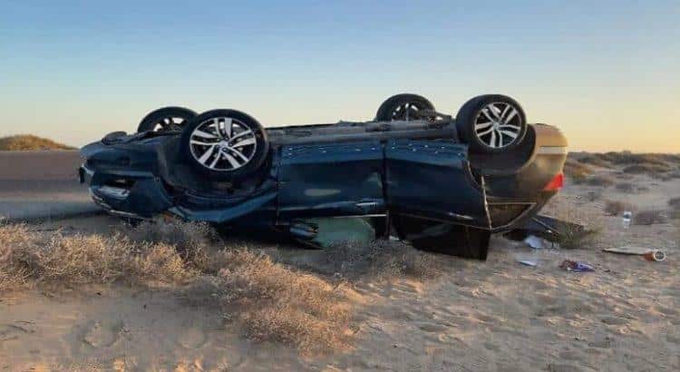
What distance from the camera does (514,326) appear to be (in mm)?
4641

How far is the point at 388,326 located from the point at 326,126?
10.8 ft

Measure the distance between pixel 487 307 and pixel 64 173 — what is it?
1355cm

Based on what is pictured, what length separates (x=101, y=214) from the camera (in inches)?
321

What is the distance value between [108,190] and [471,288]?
4060 millimetres

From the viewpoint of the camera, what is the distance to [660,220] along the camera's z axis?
1062cm

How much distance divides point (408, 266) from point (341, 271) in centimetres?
68

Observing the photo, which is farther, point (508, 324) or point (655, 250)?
point (655, 250)

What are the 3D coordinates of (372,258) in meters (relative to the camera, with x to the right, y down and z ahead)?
(0.31, 0.70, 5.79)

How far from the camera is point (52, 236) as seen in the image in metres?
4.70

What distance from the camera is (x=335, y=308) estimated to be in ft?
14.5

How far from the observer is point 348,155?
6.24 meters

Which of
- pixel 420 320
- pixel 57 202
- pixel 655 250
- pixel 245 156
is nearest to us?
pixel 420 320

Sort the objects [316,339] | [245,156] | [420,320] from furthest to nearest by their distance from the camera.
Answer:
[245,156] → [420,320] → [316,339]

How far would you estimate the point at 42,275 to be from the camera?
4.21 metres

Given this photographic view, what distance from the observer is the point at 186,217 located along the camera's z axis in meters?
6.26

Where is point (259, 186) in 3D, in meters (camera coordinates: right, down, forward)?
(-0.85, 0.00, 6.31)

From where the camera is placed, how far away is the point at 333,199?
6.20m

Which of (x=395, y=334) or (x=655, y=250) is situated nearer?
(x=395, y=334)

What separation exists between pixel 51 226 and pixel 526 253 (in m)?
5.81

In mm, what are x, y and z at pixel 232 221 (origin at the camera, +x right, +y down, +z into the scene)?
(-1118, 373, 6219)

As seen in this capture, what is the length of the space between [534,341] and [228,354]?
219 cm
